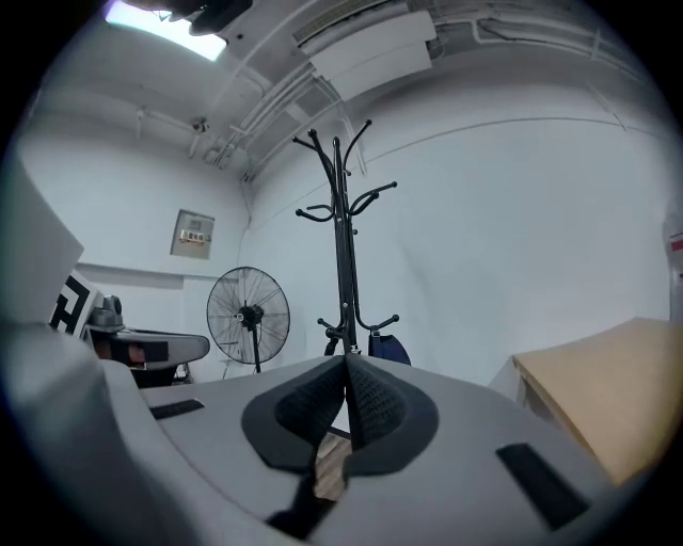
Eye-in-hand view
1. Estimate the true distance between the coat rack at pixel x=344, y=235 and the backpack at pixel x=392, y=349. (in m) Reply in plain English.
It's about 0.35m.
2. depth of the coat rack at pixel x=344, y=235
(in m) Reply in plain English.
I'd say 0.47m.
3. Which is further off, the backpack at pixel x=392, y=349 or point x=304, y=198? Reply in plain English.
Probably point x=304, y=198.
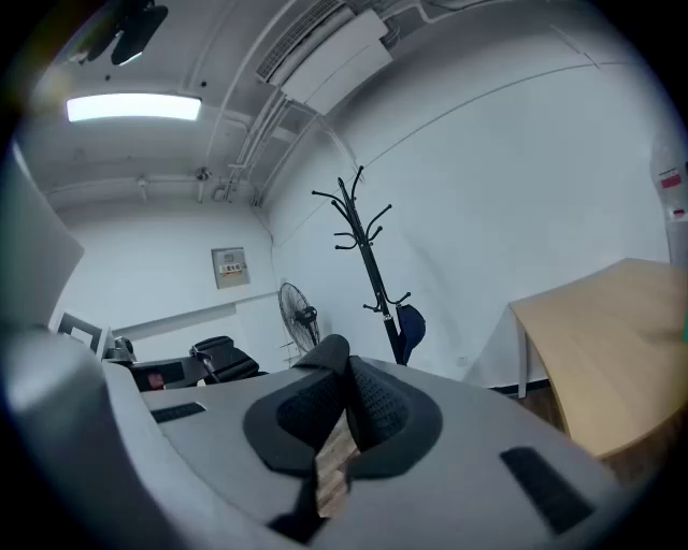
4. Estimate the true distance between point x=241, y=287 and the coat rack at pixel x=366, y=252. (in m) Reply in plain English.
It's about 2.12m.
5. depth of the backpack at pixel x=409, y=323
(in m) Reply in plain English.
I'd say 0.76m.
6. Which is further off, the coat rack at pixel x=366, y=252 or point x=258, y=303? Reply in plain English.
Probably point x=258, y=303.
